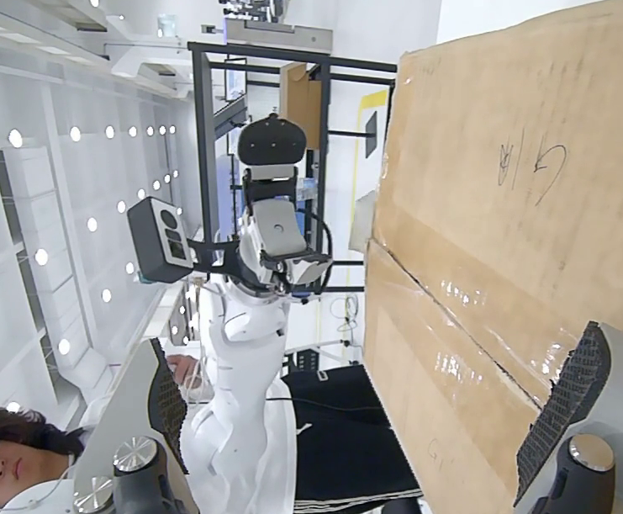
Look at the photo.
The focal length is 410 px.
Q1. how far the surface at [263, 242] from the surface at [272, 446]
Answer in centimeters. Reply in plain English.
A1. Around 56.5 cm.

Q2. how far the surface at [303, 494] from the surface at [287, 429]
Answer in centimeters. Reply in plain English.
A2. Around 14.3 cm.

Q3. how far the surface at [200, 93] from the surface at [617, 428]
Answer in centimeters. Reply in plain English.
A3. Around 146.0 cm.

